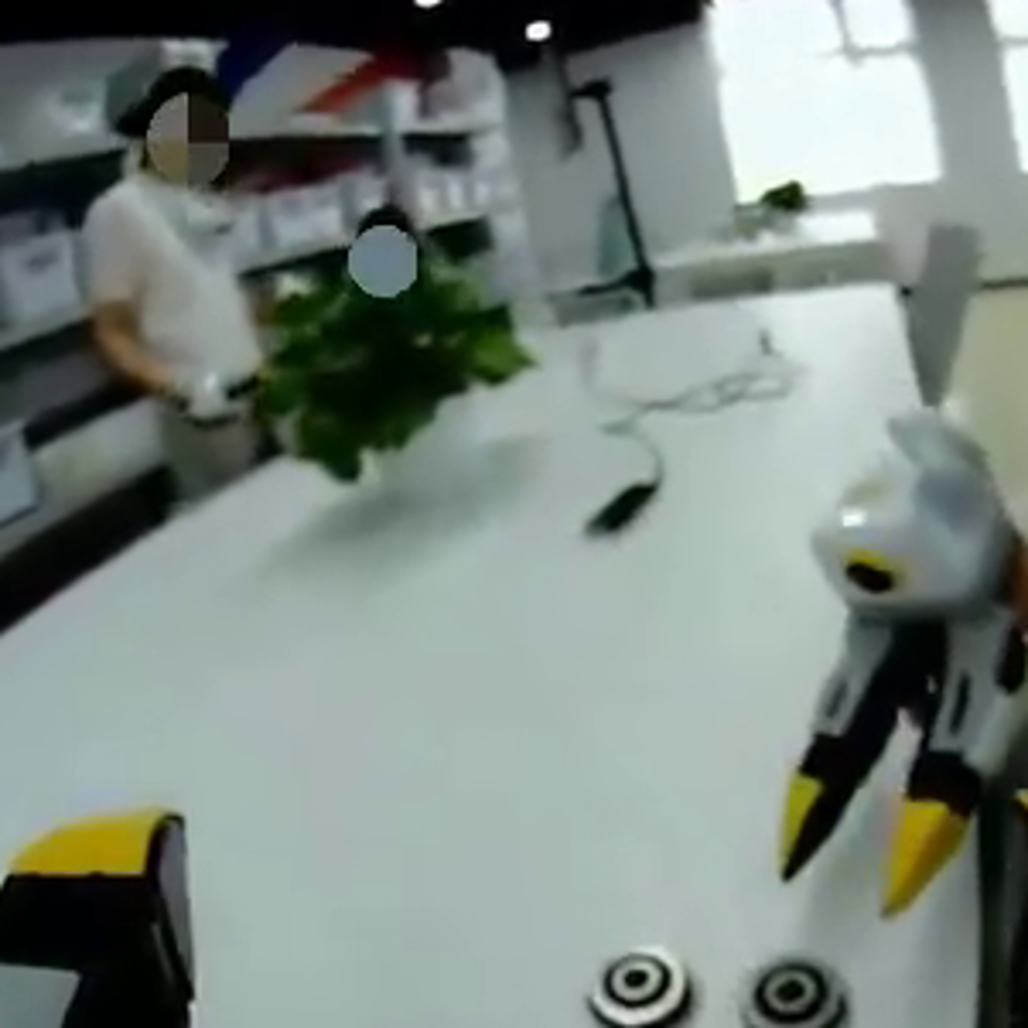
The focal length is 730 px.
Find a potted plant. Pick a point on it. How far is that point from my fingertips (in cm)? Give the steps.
Where the fingertips would meet: pixel (607, 820), depth: about 11.6 cm
Potted plant: pixel (384, 360), depth: about 79.4 cm
Ahead = object depth - fingertip depth = 79.4 - 11.6 = 67.8 cm
Right of the fingertips: about -23.3 cm
Down from the fingertips: about -19.4 cm
Total distance = sqrt(ahead^2 + right^2 + down^2) = sqrt(67.8^2 + (-23.3)^2 + (-19.4)^2) = 74.3 cm
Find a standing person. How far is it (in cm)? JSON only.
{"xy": [179, 295], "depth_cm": 137.5}
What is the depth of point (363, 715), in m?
0.51
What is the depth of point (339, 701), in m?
0.54
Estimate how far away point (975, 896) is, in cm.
26.2
